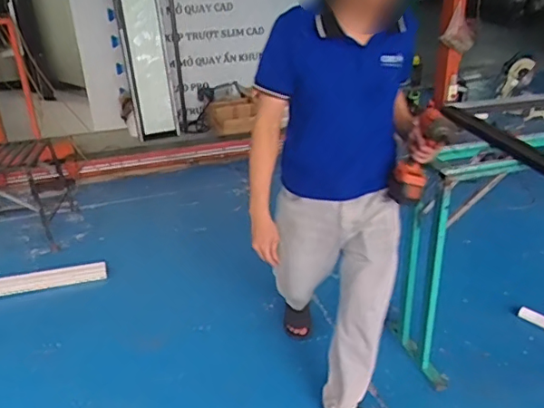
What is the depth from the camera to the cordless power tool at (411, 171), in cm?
157.7
